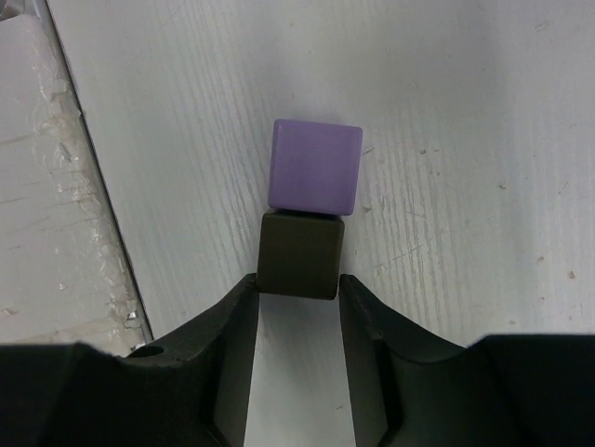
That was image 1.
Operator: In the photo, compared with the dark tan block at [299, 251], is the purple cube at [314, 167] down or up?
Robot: up
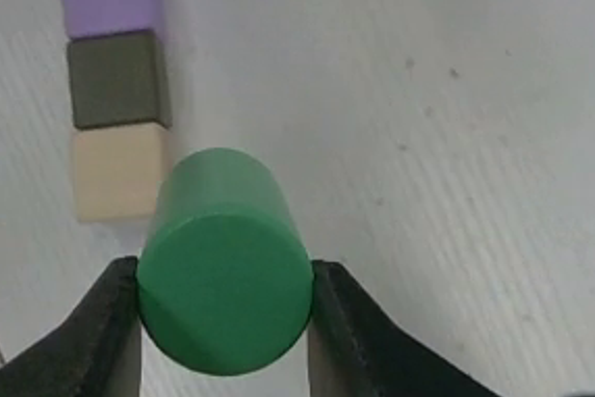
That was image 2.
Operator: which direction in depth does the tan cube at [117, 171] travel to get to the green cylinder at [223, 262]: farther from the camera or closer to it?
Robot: closer
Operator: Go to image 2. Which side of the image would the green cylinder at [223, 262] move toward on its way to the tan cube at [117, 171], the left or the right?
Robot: left
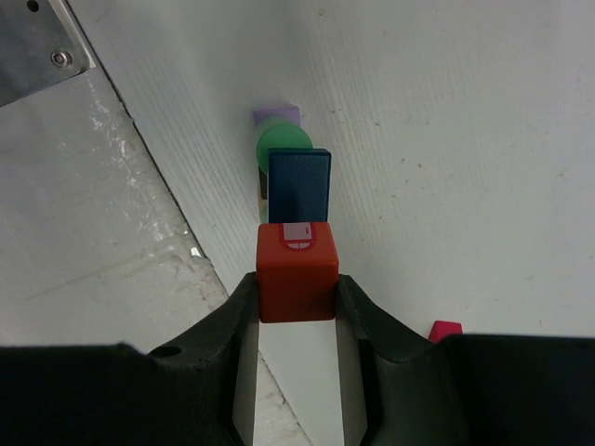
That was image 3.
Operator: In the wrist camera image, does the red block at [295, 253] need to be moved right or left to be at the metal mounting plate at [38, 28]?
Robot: left
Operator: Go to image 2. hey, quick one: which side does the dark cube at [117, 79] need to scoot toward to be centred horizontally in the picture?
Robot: right
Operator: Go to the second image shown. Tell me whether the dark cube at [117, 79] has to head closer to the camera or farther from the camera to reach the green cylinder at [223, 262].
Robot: closer
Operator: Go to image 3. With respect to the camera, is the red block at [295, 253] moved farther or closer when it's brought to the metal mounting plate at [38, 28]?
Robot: farther
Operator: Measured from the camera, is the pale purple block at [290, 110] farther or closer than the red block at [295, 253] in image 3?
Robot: farther
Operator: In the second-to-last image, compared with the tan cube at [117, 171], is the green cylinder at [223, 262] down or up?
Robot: down
